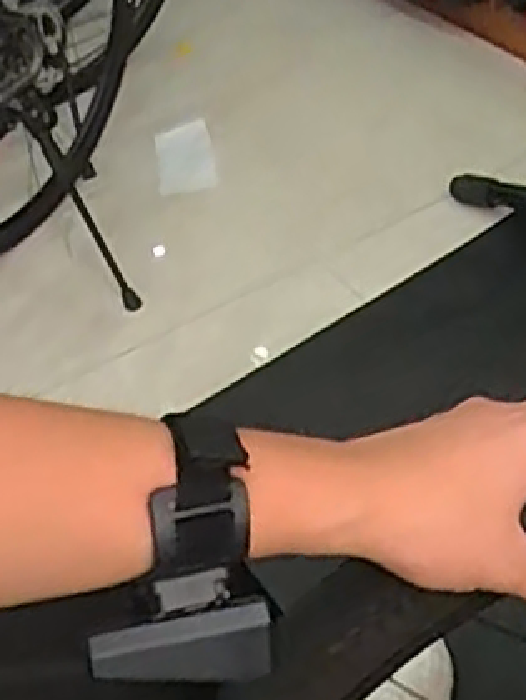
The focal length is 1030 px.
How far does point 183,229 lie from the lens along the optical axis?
67.87 inches

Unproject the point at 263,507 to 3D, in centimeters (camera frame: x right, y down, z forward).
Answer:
(0.1, 5.7, 38.4)

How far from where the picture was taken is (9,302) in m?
1.554

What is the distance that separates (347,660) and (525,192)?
1364mm

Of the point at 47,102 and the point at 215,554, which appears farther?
the point at 47,102

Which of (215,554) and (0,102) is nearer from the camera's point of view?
(215,554)

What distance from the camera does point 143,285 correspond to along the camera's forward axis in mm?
1637

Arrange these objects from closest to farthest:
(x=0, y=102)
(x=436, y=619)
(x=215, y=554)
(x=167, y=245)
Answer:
(x=215, y=554)
(x=436, y=619)
(x=0, y=102)
(x=167, y=245)

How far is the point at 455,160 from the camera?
192.3cm

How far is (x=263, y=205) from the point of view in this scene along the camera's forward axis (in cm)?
176.6

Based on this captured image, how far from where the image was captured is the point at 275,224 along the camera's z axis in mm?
1713

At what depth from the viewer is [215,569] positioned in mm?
395

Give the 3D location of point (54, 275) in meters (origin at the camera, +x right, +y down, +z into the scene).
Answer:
(-0.322, -0.117, 1.604)

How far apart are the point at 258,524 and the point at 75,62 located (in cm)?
189.5

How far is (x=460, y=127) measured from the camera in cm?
197.7

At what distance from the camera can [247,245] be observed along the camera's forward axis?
1674 millimetres

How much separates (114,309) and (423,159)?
0.678m

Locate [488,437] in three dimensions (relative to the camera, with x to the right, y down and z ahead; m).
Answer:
(0.094, 0.036, 0.428)

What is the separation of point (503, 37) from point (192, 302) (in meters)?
1.110

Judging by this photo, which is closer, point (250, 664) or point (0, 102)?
point (250, 664)

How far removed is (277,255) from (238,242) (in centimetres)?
7.9

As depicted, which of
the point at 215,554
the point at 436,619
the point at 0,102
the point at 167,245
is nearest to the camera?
the point at 215,554

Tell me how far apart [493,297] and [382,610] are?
109.0 cm
